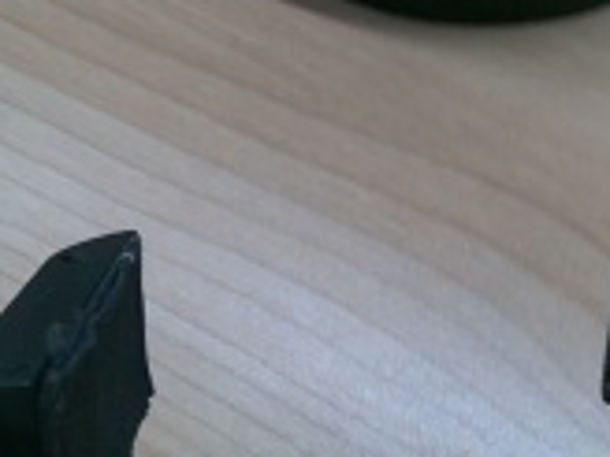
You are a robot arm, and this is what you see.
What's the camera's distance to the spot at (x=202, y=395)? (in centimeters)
16.1cm
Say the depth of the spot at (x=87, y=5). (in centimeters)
20.7cm
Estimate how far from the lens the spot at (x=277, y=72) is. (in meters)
0.196m
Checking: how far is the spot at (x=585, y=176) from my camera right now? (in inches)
7.1in
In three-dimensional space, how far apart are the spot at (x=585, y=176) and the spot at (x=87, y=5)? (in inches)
5.1in
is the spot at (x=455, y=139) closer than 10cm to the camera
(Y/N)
N
